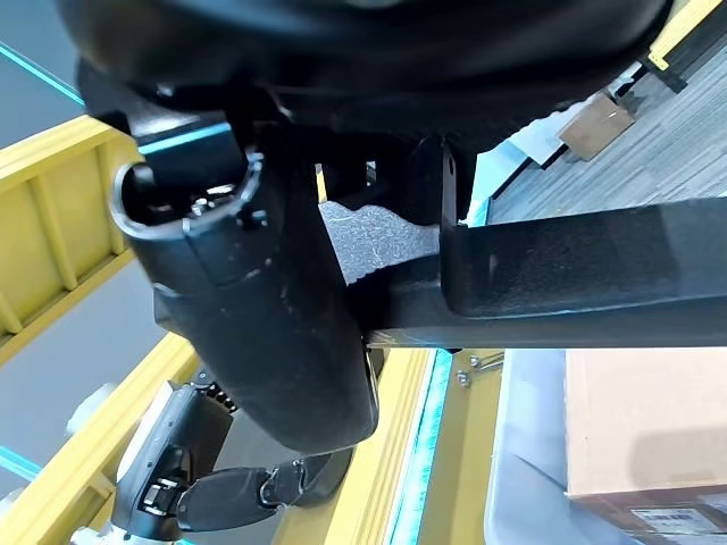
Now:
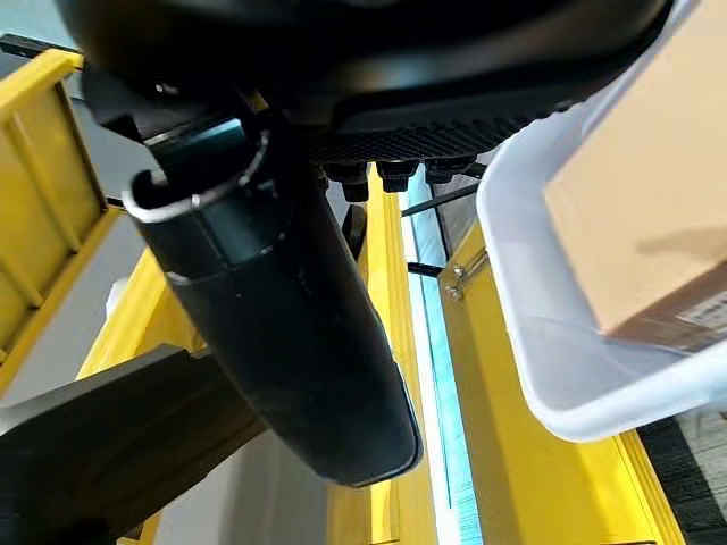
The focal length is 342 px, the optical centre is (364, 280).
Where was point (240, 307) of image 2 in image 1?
on the gripper
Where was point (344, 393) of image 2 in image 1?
on the gripper
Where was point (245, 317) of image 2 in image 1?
on the gripper
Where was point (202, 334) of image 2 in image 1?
on the gripper
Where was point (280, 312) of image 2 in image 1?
on the gripper
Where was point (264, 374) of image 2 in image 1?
on the gripper
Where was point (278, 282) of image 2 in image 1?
on the gripper
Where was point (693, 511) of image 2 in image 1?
out of view
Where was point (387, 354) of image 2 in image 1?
on the gripper
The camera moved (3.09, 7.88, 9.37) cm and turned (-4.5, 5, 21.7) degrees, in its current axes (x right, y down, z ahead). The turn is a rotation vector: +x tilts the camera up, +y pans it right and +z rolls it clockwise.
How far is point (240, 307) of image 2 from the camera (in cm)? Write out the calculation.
In image 1: it moves with the camera, so can't triangulate
Estimated depth ≈ 5.3 cm
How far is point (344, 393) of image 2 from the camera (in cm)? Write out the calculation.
In image 1: it moves with the camera, so can't triangulate
Estimated depth ≈ 6.4 cm
